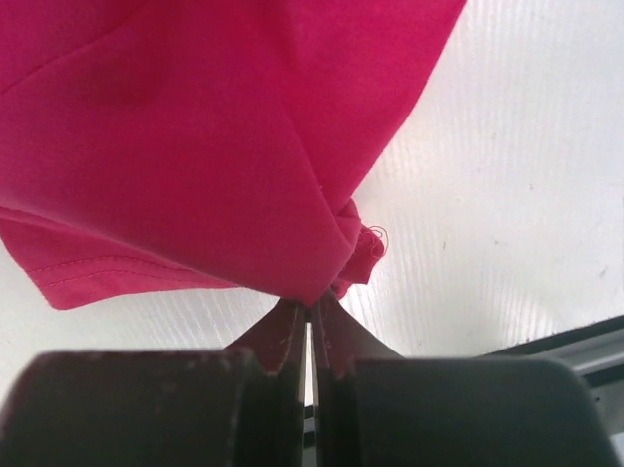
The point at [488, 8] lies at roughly 5in from the camera.
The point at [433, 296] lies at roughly 8in from the camera.
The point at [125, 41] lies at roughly 5in from the camera.
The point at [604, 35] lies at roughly 6in from the camera.
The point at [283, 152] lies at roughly 5in from the camera.
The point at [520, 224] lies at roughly 7in from the camera.
